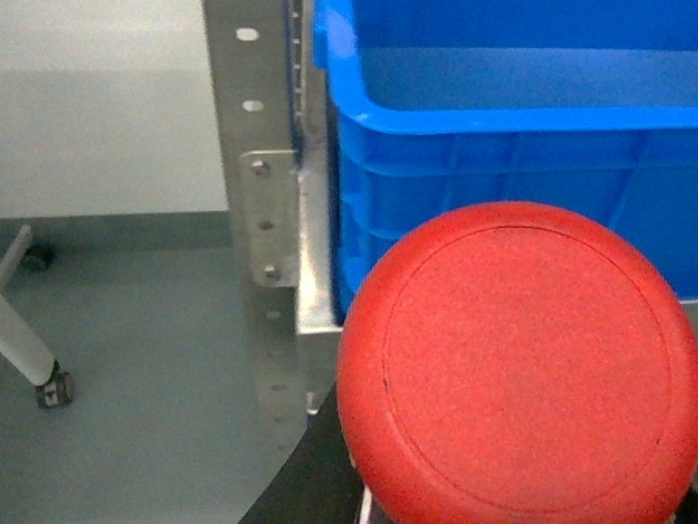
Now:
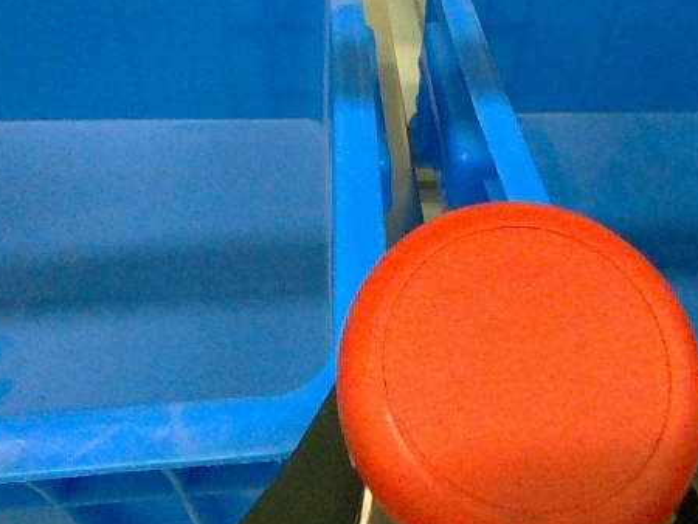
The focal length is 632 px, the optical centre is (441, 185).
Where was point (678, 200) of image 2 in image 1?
[557, 107]
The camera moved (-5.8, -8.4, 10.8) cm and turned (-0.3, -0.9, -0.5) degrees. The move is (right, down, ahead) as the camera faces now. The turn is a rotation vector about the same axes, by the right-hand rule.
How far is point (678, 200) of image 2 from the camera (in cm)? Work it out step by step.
In image 1: (557, 107)
Lens distortion: small
With the camera's turn undone = (557, 107) rotated by (0.3, 0.9, 0.5) degrees = (568, 104)
Shift in x = 568 - 678 = -110 px
Pixels from centre = 568 - 441 = 127 px
Depth = (focal length × move right - pixels from centre × move ahead) / shift = (632 × (-5.8) - 127 × 10.8) / (-110) = (-3665.6 - 1371.6) / (-110) = -5037.2 / (-110) = 45.8 cm
